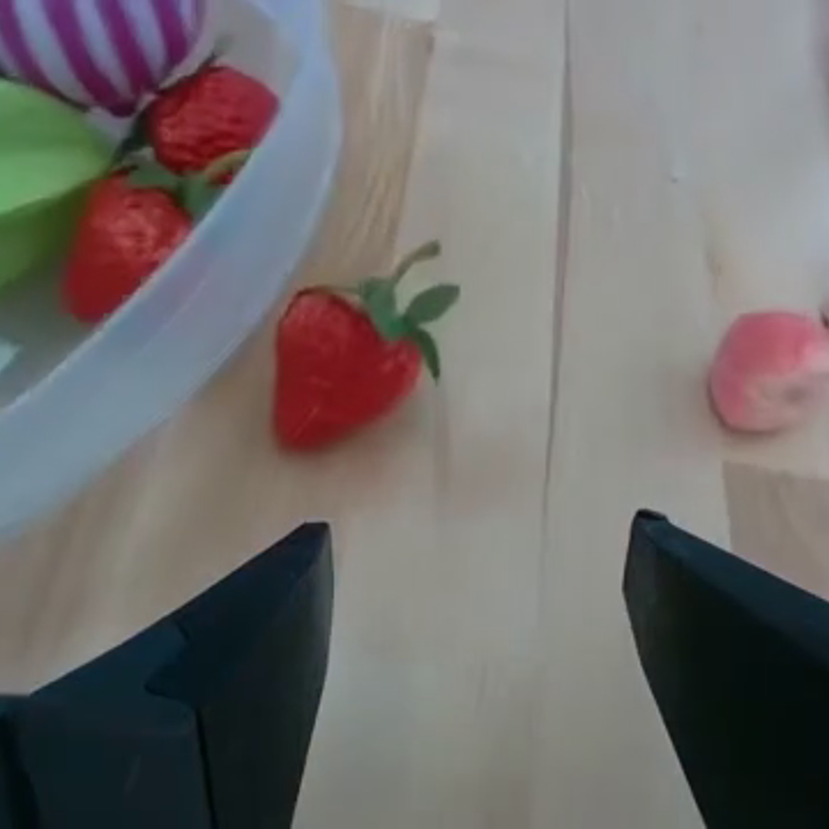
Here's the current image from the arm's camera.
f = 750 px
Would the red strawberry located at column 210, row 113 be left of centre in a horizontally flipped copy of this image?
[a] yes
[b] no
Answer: b
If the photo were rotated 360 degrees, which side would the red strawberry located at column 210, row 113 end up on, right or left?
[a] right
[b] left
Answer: b
